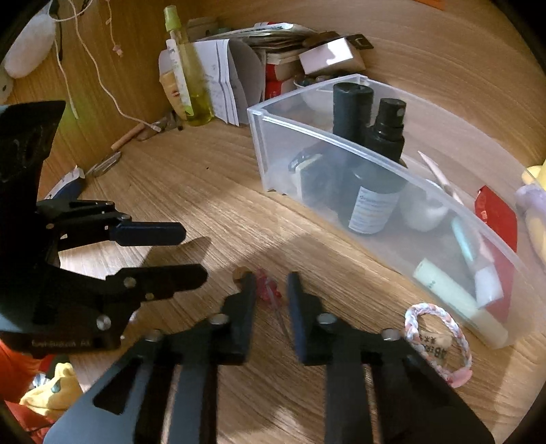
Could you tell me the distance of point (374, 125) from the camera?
0.091 m

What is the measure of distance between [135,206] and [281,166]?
166 mm

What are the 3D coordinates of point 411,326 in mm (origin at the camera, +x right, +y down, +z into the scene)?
(83, 59, 93)

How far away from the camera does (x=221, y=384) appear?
95mm

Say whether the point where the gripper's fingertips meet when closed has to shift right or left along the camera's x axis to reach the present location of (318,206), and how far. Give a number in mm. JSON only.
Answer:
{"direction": "right", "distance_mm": 35}

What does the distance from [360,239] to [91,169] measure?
17.51 inches

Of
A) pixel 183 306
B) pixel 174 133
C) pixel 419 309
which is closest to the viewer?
pixel 419 309

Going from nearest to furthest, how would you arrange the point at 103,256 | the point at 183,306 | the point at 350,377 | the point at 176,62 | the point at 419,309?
the point at 350,377 → the point at 419,309 → the point at 183,306 → the point at 103,256 → the point at 176,62

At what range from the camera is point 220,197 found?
18.8 cm

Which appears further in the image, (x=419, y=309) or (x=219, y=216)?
(x=219, y=216)

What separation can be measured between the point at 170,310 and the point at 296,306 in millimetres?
93

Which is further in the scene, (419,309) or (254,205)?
(254,205)

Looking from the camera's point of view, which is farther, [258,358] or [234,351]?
[258,358]

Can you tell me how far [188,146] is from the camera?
0.259 meters

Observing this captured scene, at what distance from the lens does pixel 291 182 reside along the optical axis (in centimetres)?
15.6

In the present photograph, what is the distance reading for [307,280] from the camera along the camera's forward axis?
132 millimetres

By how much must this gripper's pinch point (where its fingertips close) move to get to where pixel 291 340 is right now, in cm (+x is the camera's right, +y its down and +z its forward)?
(1.2, 3.0, -1.9)

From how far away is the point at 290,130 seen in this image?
11.3 centimetres

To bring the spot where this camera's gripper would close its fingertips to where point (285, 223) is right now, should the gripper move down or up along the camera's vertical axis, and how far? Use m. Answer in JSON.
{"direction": "up", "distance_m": 0.039}

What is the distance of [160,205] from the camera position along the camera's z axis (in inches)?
7.61

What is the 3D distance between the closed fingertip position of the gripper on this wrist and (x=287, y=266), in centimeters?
1.8

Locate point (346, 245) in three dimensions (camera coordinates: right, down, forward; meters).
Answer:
(0.055, 0.013, 0.143)

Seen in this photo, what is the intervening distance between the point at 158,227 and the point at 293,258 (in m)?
0.098

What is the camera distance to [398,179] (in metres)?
0.081

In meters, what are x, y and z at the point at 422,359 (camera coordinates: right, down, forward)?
(0.055, 0.047, 0.049)

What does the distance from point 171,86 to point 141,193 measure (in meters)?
0.197

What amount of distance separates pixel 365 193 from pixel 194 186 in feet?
0.537
